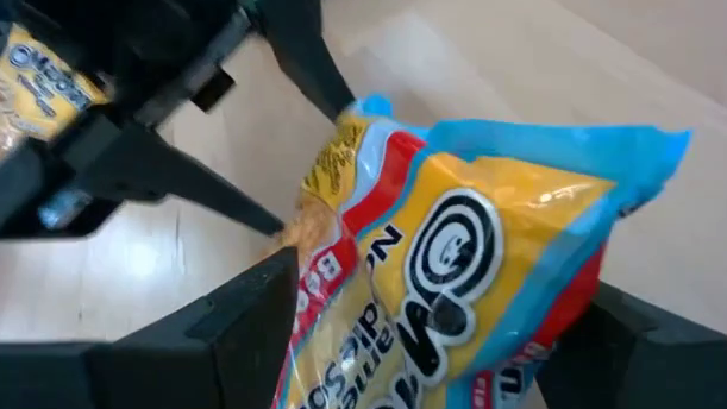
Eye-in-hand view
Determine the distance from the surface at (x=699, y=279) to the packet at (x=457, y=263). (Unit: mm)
~82 millimetres
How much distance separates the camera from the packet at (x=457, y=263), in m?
~0.078 metres
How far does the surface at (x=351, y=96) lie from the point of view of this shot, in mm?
~161 millimetres
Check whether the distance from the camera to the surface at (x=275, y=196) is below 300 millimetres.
yes
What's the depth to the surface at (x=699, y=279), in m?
~0.110 metres
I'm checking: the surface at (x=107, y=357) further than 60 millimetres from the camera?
no
